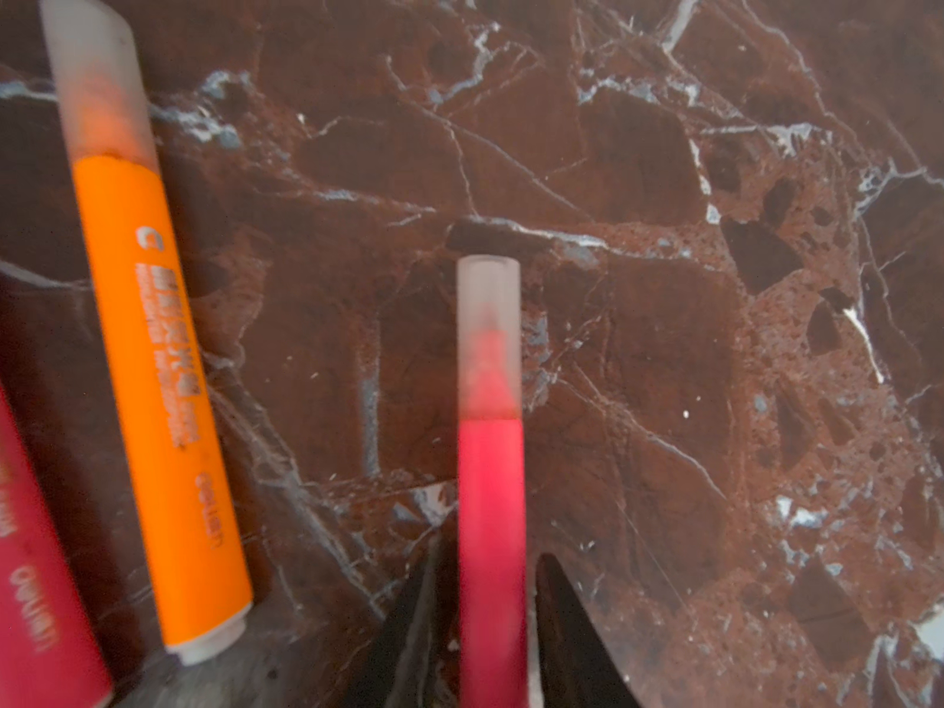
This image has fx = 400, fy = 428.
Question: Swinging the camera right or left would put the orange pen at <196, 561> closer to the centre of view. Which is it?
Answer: Left

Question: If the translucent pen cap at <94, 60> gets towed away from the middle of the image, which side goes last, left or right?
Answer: Right

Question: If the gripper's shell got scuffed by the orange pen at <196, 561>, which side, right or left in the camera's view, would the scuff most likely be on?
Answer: Left

